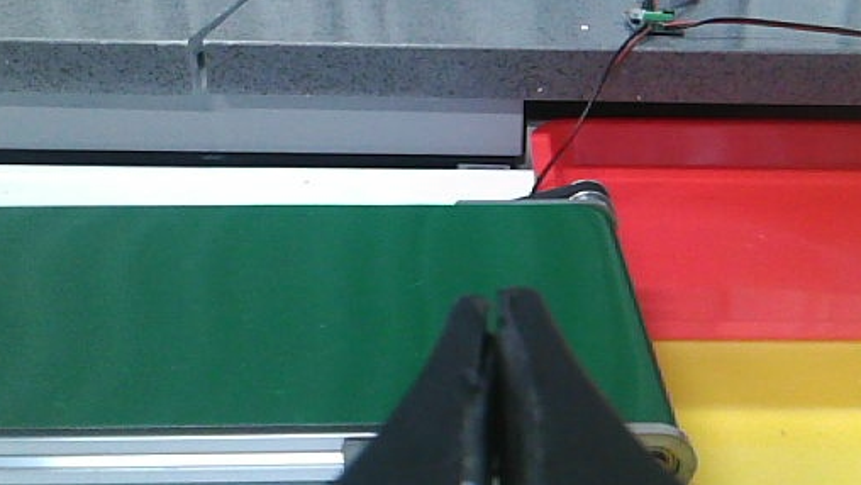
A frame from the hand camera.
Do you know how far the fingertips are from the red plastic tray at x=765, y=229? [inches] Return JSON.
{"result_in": 17.3}
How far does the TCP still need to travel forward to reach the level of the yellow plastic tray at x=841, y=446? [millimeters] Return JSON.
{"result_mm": 190}
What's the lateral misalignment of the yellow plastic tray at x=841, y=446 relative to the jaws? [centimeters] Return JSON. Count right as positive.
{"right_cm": 14.4}
